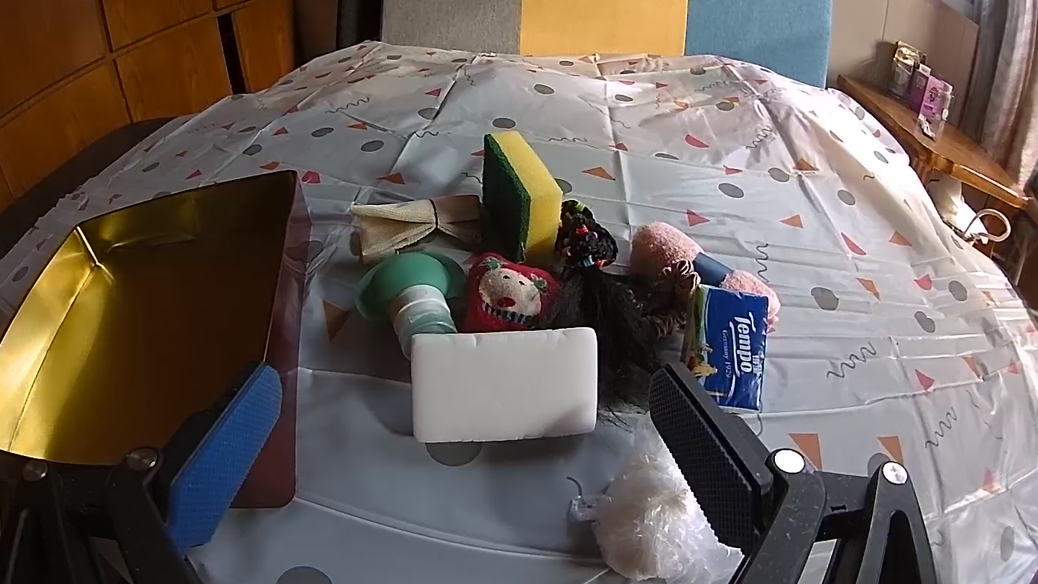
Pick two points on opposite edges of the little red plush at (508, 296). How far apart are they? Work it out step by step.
Real size ~ 5.3 cm
Edge pixels: (467, 292), (553, 301)
Apparent size = sqrt((553 - 467)**2 + (301 - 292)**2) = 86 px
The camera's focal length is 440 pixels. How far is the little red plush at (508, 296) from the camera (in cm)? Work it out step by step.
Depth = focal length * real size / apparent size = 440 * 5.3 / 86 = 27.1 cm
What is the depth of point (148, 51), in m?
0.863
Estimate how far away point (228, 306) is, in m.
0.309
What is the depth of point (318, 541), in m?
0.172
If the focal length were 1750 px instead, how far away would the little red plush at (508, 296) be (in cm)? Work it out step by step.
Depth = focal length * real size / apparent size = 1750 * 5.3 / 86 = 107.8 cm
